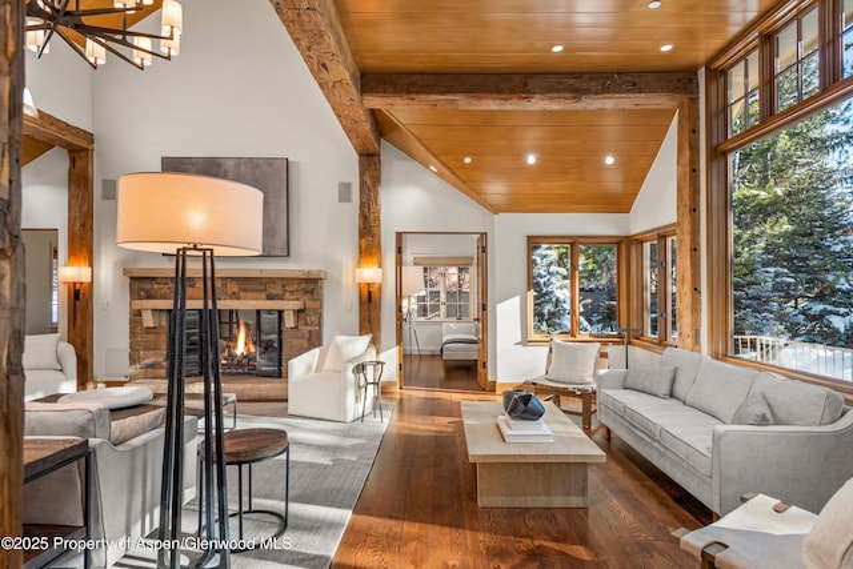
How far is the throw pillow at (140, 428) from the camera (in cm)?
269.9
